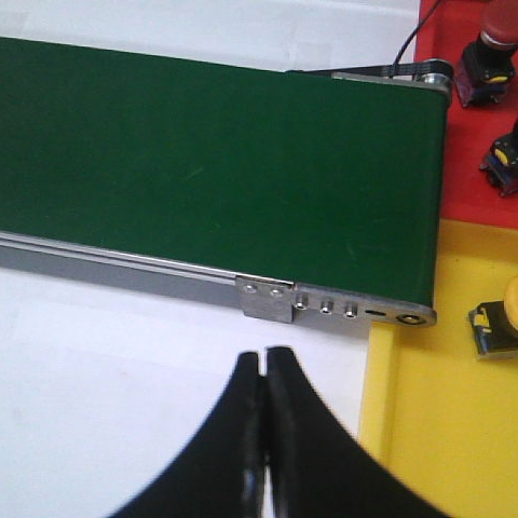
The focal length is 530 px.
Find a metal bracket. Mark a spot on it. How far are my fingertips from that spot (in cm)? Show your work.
Where the fingertips would meet: at (274, 392), depth ≈ 11.7 cm
Metal bracket: at (266, 297), depth ≈ 32.0 cm
Ahead = object depth - fingertip depth = 32.0 - 11.7 = 20.3 cm
Right of the fingertips ≈ 0.0 cm
Down from the fingertips ≈ -0.1 cm
Straight-line distance = sqrt(ahead^2 + right^2 + down^2) = sqrt(20.3^2 + 0.0^2 + (-0.1)^2) = 20.3 cm
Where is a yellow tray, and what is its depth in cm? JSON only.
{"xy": [491, 437], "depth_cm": 32.5}
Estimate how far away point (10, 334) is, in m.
0.369
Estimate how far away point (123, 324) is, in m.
0.368
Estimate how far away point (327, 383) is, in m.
0.347
